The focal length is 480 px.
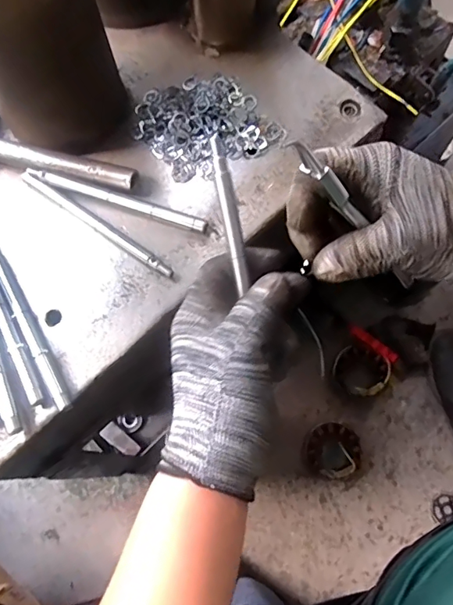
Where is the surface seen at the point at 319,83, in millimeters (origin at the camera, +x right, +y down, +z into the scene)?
(87, -206, 453)

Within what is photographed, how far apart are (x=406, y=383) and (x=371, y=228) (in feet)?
1.903

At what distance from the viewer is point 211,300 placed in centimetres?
32.0

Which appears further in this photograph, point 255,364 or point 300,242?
point 300,242

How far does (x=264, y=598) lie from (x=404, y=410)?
357 millimetres

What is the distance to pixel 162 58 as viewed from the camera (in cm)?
47.3

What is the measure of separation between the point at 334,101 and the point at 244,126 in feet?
0.292

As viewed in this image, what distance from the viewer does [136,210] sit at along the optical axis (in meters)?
0.410

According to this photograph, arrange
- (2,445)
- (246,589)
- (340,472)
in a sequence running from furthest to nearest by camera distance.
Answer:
(340,472) → (246,589) → (2,445)

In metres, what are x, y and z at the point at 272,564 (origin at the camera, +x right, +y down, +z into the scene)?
(0.069, 0.390, 0.715)

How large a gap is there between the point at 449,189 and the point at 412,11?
35.8 centimetres

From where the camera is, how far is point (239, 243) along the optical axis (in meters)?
0.318

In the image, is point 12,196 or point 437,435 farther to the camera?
point 437,435

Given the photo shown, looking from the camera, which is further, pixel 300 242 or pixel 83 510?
pixel 83 510

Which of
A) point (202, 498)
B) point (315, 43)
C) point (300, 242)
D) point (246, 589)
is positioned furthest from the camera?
point (246, 589)

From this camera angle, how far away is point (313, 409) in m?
0.804

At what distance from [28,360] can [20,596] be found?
39.3 centimetres

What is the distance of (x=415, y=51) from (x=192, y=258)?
40.7 cm

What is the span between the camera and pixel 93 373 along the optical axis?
0.376 metres

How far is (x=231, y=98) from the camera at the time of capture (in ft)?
1.480

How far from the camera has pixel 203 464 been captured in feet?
0.888

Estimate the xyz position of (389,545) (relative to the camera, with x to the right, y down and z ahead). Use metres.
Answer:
(0.244, 0.364, 0.719)

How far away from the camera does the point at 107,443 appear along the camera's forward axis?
746 mm
